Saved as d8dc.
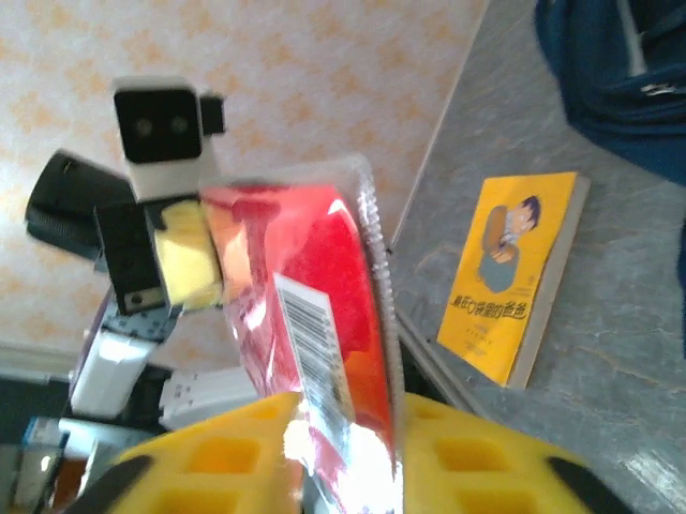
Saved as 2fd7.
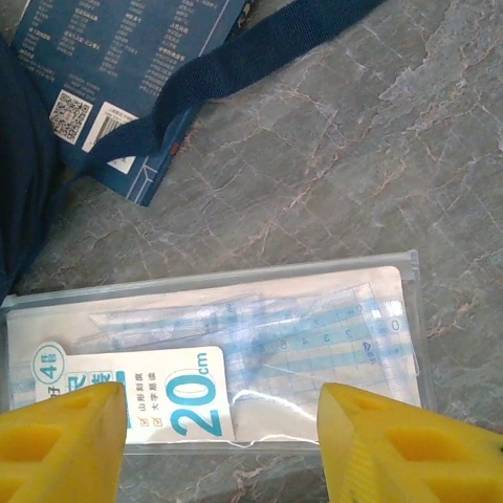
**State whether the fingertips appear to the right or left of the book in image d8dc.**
left

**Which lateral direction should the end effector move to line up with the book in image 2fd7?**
left

